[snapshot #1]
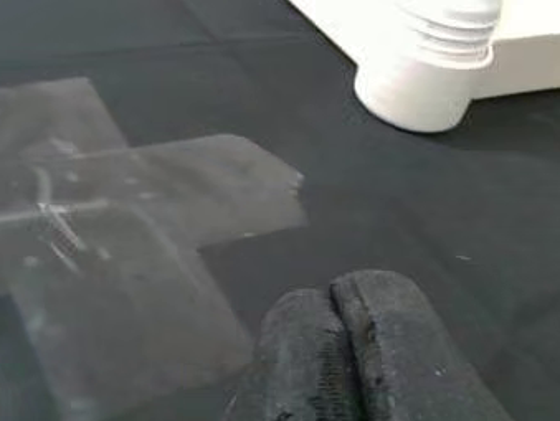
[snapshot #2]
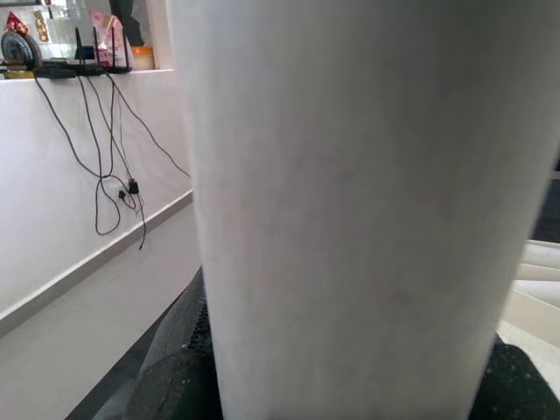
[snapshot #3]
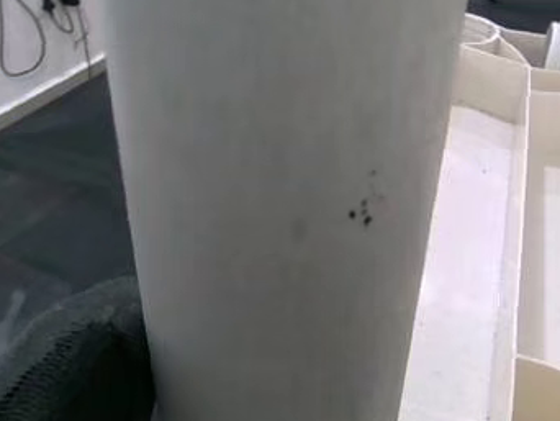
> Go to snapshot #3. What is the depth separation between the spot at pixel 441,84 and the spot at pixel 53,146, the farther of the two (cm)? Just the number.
26.2
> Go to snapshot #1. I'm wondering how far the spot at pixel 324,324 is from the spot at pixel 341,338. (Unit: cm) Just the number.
0.3
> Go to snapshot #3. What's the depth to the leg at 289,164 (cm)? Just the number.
6.2
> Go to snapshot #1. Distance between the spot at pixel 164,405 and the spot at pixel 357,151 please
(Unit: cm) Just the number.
14.2
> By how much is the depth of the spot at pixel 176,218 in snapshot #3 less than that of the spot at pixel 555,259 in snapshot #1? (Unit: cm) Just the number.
17.7
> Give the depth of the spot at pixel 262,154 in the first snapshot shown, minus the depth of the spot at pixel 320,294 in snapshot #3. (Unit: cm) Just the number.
19.2
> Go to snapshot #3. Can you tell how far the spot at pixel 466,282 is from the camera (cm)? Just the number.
23.7
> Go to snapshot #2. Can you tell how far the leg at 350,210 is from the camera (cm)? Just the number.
4.6
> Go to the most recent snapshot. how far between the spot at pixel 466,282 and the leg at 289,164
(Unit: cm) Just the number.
19.0
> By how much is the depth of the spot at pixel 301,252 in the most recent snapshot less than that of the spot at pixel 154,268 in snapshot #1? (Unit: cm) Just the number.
13.9
